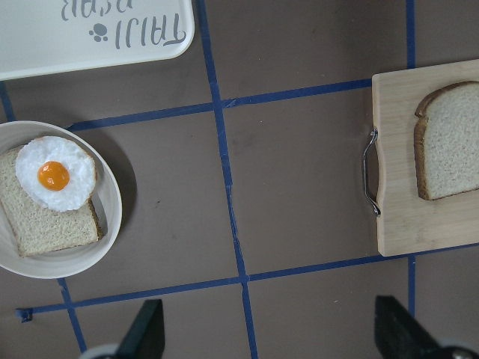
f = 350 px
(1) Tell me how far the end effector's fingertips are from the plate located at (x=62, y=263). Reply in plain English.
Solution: The plate located at (x=62, y=263) lies roughly 381 millimetres from the fingertips.
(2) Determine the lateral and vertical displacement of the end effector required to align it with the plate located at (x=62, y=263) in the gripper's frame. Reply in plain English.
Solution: The alignment correction needed for the plate located at (x=62, y=263) in the tool frame is 244 millimetres to the left and 83 millimetres down.
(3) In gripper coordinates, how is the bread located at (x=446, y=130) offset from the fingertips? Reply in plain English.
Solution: Getting the fingertips onto the bread located at (x=446, y=130) requires moving 232 millimetres to the right, 87 millimetres up and 266 millimetres forward.
